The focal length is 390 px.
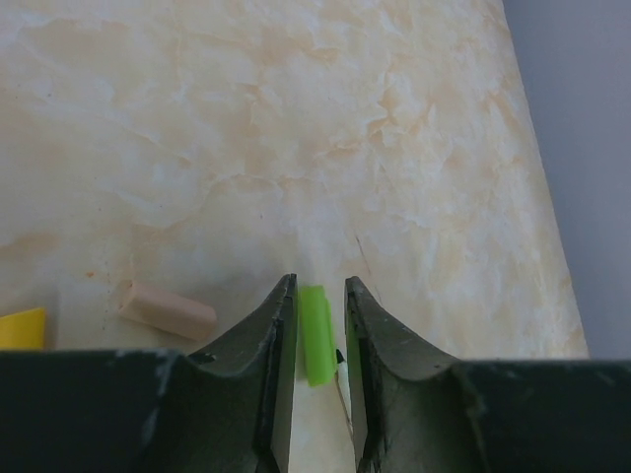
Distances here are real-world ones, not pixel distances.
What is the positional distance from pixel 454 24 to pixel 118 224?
0.297 meters

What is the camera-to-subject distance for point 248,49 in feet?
0.578

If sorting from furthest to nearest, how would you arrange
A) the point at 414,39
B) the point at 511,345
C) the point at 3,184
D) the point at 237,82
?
the point at 511,345
the point at 414,39
the point at 237,82
the point at 3,184

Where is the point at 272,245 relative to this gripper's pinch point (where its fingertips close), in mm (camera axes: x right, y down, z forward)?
(-22, -15, 19)

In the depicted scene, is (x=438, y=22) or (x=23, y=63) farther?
(x=438, y=22)

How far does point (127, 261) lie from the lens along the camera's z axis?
0.431ft

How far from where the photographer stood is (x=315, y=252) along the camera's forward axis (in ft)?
0.599

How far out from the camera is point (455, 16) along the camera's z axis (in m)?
0.309

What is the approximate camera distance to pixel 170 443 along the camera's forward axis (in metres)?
0.034

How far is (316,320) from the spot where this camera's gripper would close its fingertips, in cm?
2.6

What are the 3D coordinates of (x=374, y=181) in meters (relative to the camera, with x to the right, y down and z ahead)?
(0.030, -0.031, 0.216)

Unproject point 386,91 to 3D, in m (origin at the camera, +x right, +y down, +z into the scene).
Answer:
(0.041, -0.090, 0.236)

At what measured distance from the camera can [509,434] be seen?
3.0cm

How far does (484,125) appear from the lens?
31.0 cm

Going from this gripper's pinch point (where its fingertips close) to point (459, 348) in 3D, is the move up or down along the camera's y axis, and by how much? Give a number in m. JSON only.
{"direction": "down", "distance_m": 0.052}

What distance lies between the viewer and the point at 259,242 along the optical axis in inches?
6.49

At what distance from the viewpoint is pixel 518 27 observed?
0.410 m

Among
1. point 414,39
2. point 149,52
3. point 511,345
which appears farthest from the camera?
point 511,345

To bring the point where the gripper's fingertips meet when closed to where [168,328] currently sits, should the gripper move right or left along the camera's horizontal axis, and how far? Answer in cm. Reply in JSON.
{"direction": "left", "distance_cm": 5.4}

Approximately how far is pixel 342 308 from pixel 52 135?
0.445 ft

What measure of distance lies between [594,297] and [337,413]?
356mm

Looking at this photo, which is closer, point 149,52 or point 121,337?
point 121,337

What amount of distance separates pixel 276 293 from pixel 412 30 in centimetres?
22.9

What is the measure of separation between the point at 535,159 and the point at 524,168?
3.2cm

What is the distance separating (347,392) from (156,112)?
0.147m

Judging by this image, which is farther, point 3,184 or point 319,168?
point 319,168

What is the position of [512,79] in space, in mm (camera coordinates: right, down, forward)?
(181, -149, 361)
